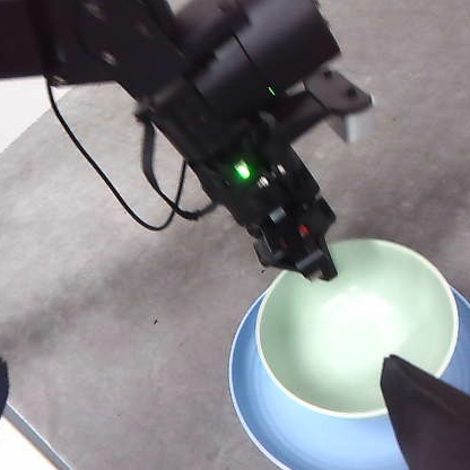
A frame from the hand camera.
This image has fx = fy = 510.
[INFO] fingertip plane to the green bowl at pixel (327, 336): 26 cm
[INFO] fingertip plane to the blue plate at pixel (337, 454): 20 cm
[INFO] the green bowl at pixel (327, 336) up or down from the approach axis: down
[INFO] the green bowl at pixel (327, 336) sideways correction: right 11 cm
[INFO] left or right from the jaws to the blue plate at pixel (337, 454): right
